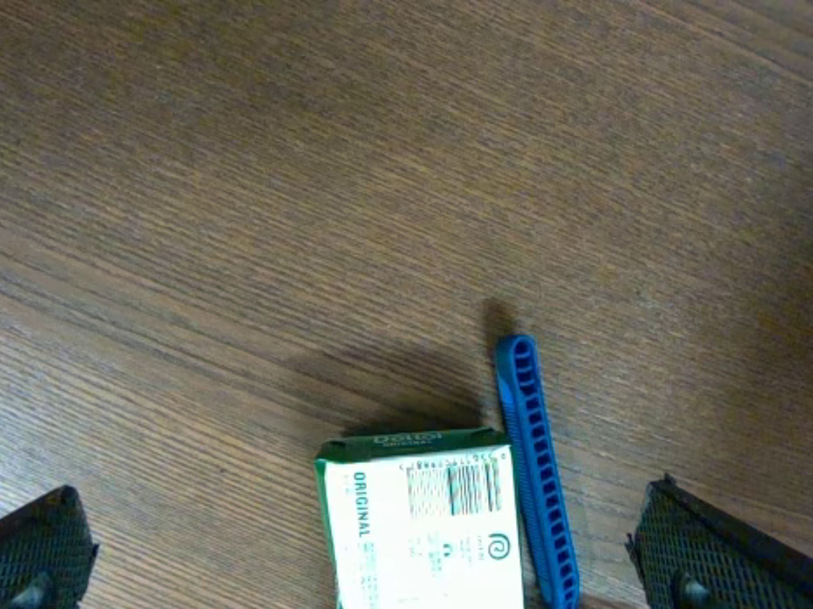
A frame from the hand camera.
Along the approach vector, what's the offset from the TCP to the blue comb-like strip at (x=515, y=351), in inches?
3.2 in
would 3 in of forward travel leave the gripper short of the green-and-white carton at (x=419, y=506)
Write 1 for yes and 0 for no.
0
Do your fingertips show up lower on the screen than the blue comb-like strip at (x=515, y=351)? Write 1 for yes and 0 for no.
1
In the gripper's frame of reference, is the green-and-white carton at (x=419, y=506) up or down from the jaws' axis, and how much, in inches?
1.7 in down
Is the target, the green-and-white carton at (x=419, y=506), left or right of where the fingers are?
right
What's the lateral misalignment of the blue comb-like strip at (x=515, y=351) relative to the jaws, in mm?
46 mm to the right
